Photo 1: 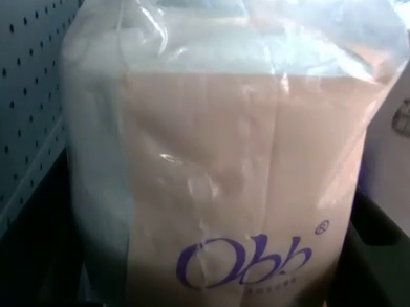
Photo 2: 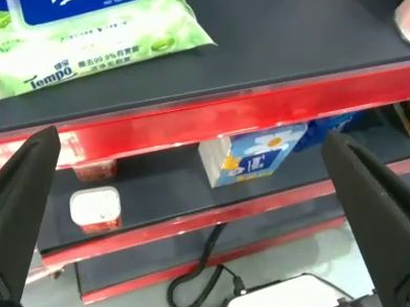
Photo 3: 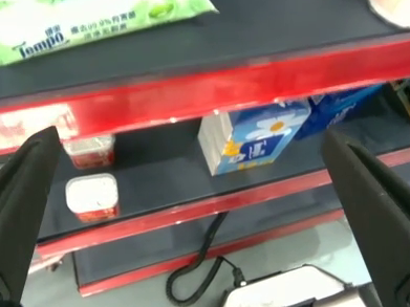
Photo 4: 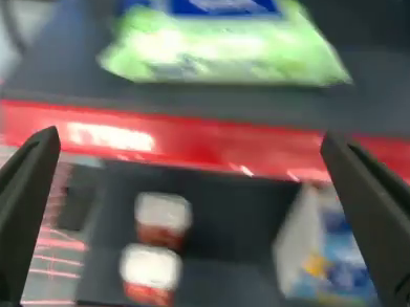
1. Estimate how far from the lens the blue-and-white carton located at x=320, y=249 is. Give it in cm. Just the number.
50.3
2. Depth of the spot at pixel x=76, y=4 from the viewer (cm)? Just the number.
40.1
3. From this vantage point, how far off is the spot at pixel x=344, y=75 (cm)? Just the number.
29.6
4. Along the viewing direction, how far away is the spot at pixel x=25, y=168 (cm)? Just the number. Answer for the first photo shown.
27.0
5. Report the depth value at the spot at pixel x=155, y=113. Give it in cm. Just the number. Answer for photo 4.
27.2
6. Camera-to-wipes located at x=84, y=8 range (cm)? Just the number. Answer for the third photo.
25.1
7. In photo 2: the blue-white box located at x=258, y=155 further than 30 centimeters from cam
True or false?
True
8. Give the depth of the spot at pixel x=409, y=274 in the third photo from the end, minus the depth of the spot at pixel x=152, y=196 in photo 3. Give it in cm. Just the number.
-58.6
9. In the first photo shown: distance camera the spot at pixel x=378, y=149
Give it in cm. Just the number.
16.8
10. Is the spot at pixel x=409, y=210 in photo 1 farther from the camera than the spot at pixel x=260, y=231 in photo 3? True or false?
False
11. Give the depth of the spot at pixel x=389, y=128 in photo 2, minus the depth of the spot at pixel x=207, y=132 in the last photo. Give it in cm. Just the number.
58.6
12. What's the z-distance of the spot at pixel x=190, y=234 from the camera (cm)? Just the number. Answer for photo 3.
104.6
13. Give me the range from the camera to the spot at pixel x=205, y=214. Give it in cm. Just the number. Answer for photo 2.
70.8
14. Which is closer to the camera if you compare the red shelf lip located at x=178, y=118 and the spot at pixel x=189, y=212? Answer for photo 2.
red shelf lip located at x=178, y=118
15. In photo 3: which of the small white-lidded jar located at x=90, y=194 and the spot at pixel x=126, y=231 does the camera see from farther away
spot at pixel x=126, y=231
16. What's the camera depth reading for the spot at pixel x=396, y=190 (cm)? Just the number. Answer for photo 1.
16.1
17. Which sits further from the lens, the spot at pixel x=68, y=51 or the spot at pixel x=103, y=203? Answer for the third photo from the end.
spot at pixel x=103, y=203
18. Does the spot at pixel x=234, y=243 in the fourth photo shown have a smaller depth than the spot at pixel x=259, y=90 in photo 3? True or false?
False
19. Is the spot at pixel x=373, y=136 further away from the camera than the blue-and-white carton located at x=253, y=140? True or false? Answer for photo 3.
True
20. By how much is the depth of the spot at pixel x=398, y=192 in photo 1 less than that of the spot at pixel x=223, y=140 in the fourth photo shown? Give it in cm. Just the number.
11.6
